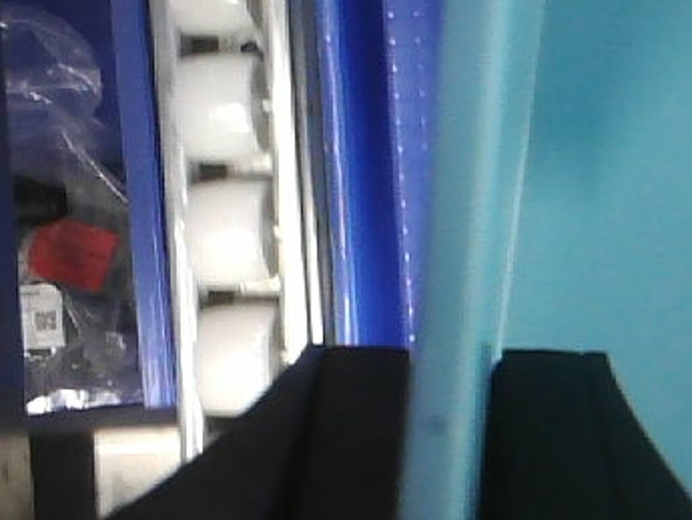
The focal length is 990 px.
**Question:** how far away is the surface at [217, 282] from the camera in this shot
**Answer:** 279 millimeters

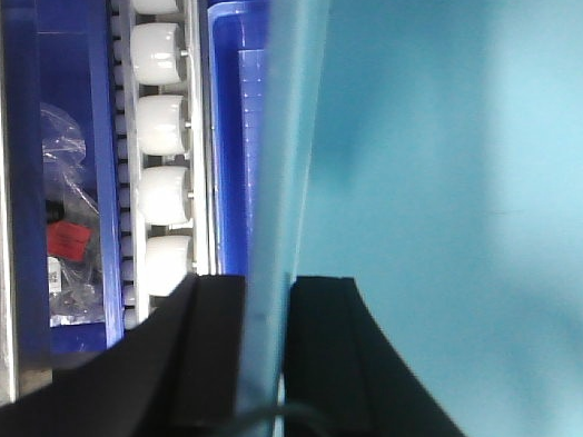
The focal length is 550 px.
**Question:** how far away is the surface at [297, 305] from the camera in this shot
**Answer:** 106 millimeters

